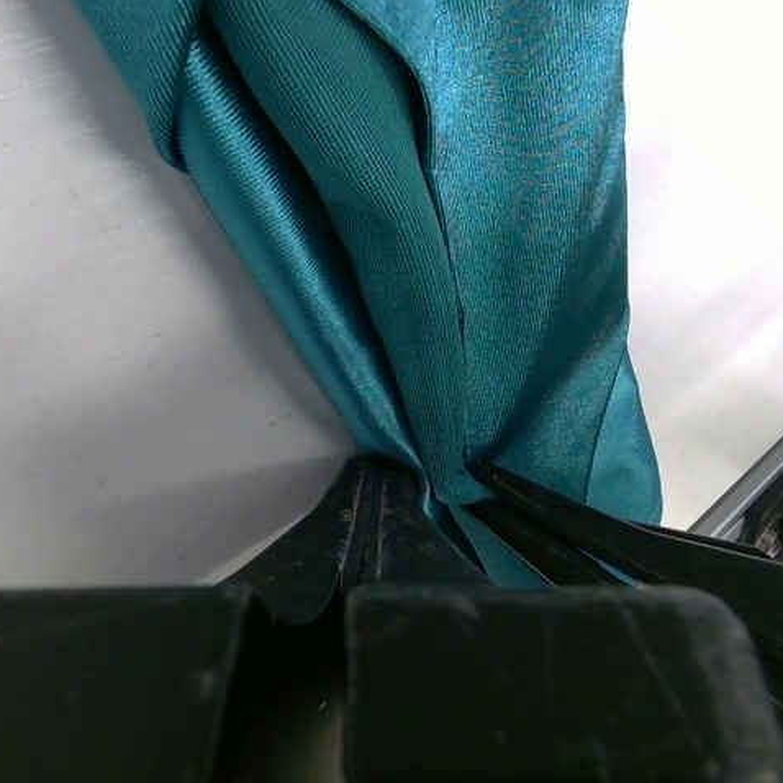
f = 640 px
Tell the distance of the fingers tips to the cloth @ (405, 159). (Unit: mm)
73mm
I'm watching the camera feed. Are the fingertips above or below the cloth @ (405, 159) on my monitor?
below
